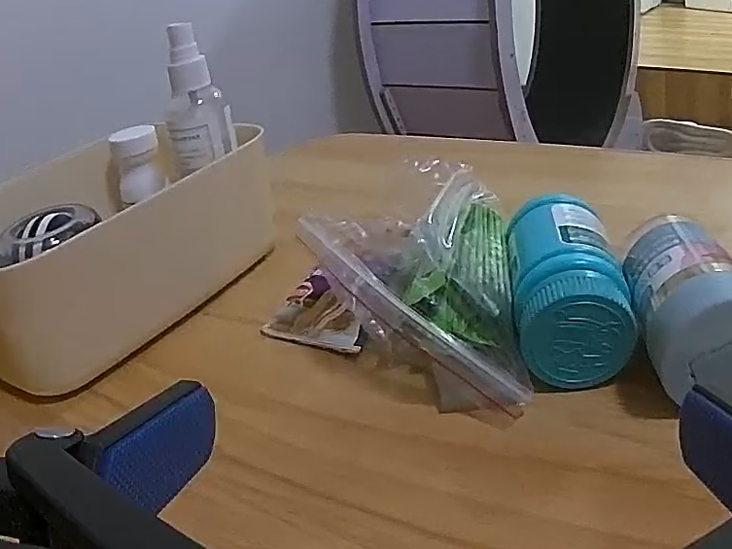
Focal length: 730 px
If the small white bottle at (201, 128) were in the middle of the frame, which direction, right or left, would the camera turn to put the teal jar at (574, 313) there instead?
Right
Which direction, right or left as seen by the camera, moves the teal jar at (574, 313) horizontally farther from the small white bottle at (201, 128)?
Right
